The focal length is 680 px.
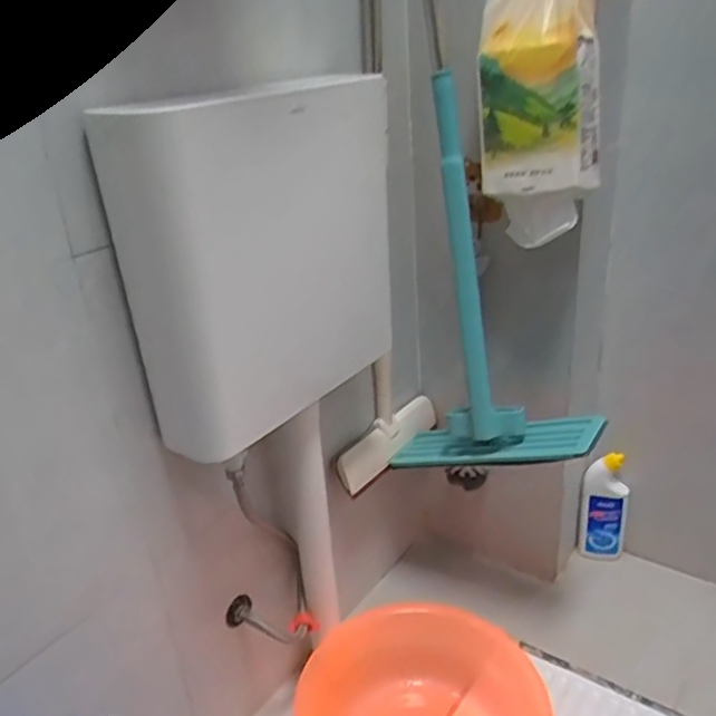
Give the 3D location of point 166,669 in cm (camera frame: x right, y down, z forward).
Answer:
(-25.3, 41.3, 89.7)

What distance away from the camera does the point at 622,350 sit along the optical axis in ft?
3.564

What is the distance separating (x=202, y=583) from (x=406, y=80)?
30.96 inches

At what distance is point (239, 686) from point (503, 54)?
95.1 centimetres

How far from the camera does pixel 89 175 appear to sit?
65.2 centimetres

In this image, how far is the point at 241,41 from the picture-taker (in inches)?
32.33

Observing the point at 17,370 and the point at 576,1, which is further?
the point at 576,1

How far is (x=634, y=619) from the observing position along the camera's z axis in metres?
1.204

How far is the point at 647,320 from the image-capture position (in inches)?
41.71

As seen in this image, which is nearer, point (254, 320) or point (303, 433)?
point (254, 320)

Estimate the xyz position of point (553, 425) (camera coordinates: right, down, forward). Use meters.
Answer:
(0.289, 0.100, 1.000)

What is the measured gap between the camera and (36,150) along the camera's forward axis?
0.615m

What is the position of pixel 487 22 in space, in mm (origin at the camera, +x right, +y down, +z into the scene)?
(166, -428, 865)

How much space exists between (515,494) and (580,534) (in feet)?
0.453

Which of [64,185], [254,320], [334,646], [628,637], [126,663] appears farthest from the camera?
[628,637]

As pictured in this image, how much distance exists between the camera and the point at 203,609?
92.9 centimetres

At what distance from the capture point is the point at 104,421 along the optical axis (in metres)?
0.734

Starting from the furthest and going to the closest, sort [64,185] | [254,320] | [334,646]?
[334,646] → [254,320] → [64,185]

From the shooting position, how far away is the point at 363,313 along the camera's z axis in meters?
0.889

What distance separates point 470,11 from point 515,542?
0.914 m

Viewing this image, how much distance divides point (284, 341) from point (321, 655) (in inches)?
19.55

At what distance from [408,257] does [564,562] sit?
2.078 ft

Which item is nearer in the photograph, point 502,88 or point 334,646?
point 502,88
